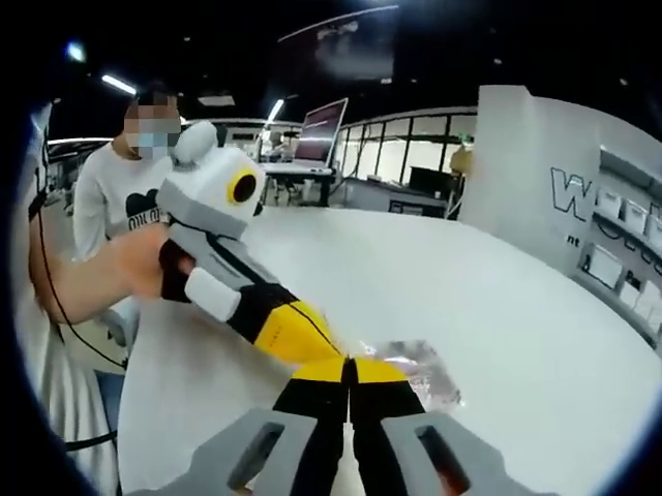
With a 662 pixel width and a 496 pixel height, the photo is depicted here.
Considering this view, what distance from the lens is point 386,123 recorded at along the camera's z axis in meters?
4.476

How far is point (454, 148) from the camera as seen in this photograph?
3143 millimetres

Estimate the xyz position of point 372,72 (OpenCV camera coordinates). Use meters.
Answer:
(0.085, -0.545, 0.471)

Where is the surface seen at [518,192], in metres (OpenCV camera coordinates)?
(2.024, -0.738, 1.845)

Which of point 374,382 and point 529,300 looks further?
point 529,300

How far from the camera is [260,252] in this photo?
34.5cm

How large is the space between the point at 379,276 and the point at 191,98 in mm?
5679

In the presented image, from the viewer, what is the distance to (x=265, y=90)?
342.9cm

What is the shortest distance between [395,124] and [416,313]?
5.177 m

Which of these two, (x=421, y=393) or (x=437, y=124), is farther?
(x=437, y=124)

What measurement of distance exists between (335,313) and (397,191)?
2.231 meters

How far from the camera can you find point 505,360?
0.596 feet

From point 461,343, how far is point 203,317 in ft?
0.929

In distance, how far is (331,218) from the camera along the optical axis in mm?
627

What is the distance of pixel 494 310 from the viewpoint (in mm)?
281

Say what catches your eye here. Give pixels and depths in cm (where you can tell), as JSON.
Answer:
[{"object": "monitor", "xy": [322, 129], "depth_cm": 66.4}, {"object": "bag", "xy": [423, 371], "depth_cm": 17.2}, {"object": "white shirt", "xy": [124, 196]}, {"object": "white table", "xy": [497, 299], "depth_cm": 31.4}]

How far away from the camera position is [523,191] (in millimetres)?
1786

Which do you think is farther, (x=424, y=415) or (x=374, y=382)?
(x=374, y=382)
